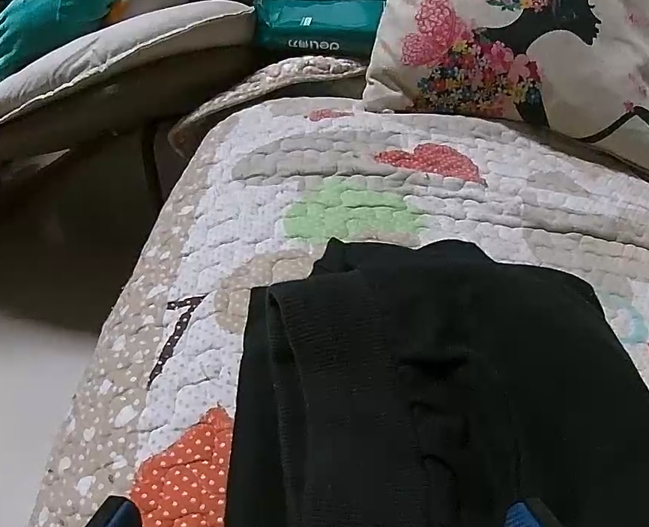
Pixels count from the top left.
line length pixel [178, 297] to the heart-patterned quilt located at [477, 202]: 228mm
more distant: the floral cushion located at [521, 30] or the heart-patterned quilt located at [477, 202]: The floral cushion
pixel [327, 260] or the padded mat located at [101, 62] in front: Pixel [327, 260]
